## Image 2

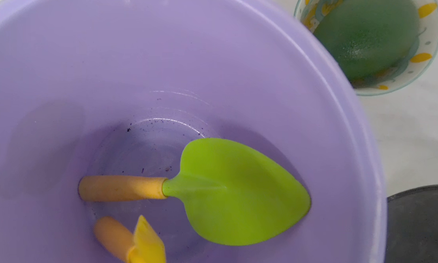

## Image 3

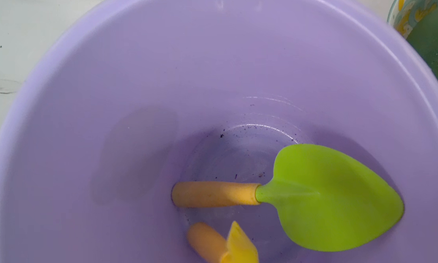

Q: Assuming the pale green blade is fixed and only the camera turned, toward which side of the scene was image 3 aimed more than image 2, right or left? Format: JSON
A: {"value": "left"}
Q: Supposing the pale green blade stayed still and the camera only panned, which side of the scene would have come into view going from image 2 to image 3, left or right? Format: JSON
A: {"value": "left"}
